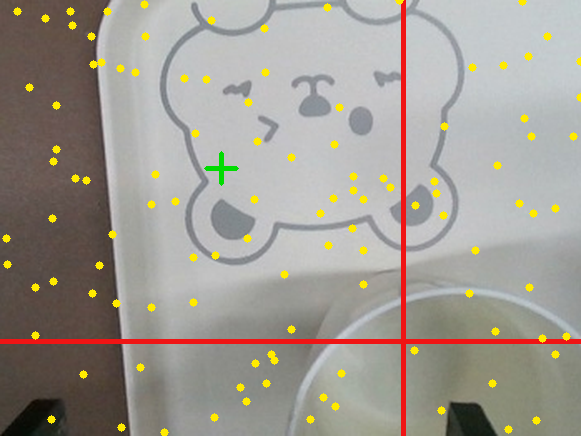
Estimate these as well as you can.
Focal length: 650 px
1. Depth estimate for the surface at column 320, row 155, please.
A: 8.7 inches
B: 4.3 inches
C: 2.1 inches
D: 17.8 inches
A
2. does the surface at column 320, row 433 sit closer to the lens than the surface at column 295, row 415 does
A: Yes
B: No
B
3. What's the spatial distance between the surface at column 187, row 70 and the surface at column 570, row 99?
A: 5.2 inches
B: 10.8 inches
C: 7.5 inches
A
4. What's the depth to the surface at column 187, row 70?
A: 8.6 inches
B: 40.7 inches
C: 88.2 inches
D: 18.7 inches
A
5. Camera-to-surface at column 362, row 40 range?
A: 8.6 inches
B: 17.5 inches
A
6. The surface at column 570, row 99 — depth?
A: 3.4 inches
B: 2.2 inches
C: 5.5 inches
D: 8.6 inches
D
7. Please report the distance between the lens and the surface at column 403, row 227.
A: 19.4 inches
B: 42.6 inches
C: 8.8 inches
C
